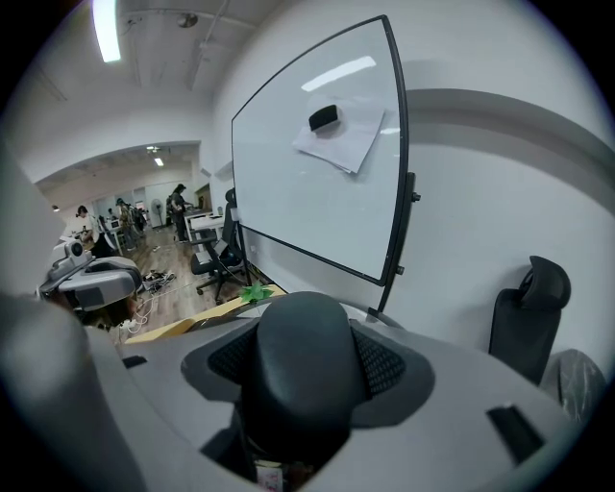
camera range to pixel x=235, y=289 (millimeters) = 1585
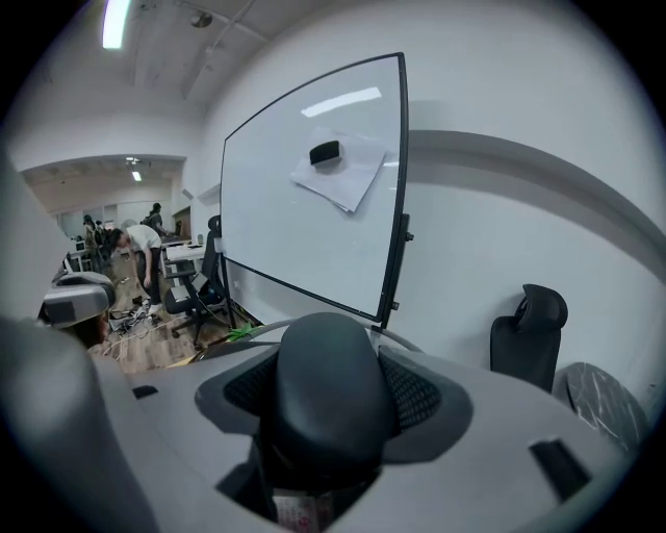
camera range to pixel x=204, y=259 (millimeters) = 1349
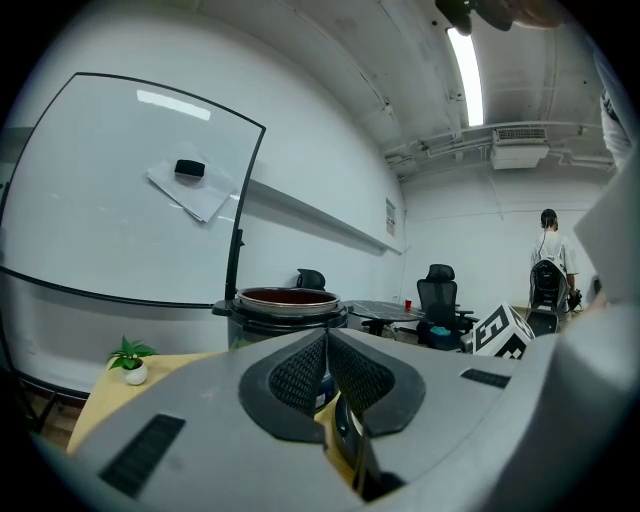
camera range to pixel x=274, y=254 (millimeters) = 997
